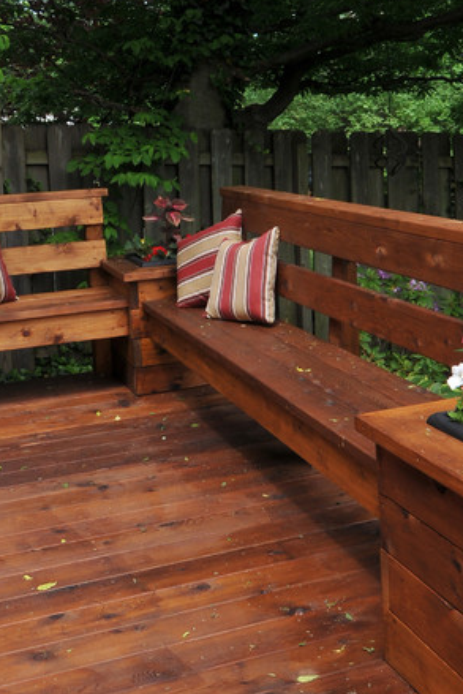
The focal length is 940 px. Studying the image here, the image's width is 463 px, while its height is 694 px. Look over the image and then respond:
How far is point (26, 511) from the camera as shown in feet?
10.5

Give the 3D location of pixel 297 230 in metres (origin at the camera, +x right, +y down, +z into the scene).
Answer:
(0.27, -0.48, 3.79)

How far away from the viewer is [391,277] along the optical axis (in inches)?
216

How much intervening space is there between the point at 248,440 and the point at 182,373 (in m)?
0.78

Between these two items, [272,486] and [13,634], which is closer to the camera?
[13,634]

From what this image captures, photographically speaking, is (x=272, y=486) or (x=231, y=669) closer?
(x=231, y=669)

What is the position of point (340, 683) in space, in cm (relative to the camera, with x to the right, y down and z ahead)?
(24, 74, 220)

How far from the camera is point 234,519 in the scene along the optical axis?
3.08 meters

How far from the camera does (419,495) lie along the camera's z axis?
6.67ft

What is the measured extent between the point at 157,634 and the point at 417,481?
821 millimetres

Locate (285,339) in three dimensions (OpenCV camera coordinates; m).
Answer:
(0.21, -0.04, 3.63)

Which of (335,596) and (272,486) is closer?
(335,596)

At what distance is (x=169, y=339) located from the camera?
13.6 feet

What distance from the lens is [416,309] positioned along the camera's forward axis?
111 inches

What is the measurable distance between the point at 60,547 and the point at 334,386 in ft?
3.17

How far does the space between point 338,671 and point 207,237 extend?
7.75 feet

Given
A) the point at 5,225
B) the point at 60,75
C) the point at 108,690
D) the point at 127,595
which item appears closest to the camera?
the point at 108,690

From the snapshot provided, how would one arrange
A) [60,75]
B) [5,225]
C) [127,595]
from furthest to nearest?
[60,75] > [5,225] > [127,595]

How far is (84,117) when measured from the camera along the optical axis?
229 inches

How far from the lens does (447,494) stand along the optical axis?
6.30 ft

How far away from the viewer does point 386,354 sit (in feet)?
17.6

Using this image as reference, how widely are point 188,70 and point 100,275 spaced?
1.55 m

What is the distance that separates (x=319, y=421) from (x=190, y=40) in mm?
3295
